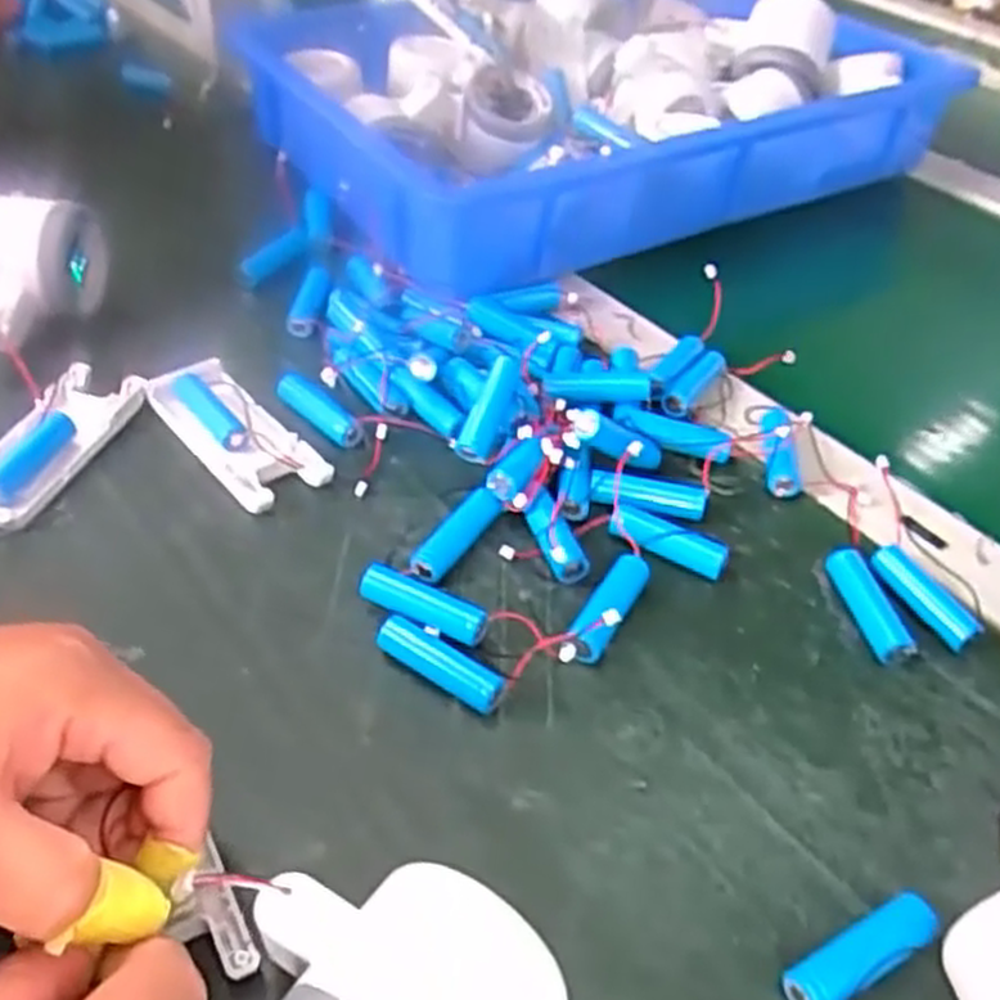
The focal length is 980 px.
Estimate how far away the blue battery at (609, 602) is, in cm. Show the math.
Opposite edges: (639, 556), (575, 658)
Real span ≈ 4.7 cm
Apparent span = √((639 - 575)² + (658 - 556)²) = 120 px
Distance = focal length × real span / apparent span = 980 × 4.7 / 120 = 38.4 cm
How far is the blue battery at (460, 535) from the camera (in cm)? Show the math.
Opposite edges: (493, 493), (416, 575)
Real span ≈ 4.7 cm
Apparent span = √((493 - 416)² + (575 - 493)²) = 112 px
Distance = focal length × real span / apparent span = 980 × 4.7 / 112 = 41.1 cm
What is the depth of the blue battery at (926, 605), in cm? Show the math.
Opposite edges: (876, 550), (971, 640)
Real span ≈ 5.3 cm
Apparent span = √((971 - 876)² + (640 - 550)²) = 131 px
Distance = focal length × real span / apparent span = 980 × 5.3 / 131 = 39.6 cm
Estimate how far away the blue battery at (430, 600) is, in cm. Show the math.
Opposite edges: (362, 576), (485, 632)
Real span ≈ 5.2 cm
Apparent span = √((485 - 362)² + (632 - 576)²) = 135 px
Distance = focal length × real span / apparent span = 980 × 5.2 / 135 = 37.7 cm
